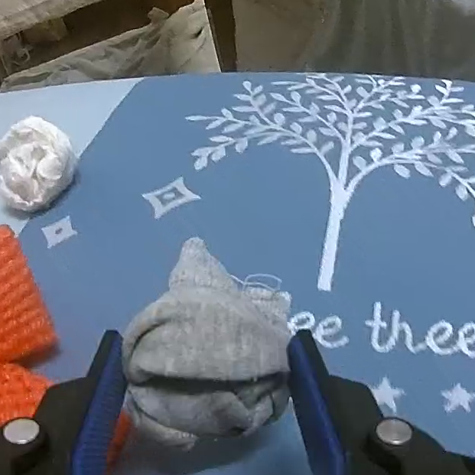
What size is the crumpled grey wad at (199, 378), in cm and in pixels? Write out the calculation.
Actual size: about 5.2 cm
Edge pixels: (158, 443), (258, 287)
Apparent size = sqrt((258 - 158)^2 + (443 - 287)^2) = 185 px
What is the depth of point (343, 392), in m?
0.09
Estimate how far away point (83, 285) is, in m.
0.22
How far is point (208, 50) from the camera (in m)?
1.66
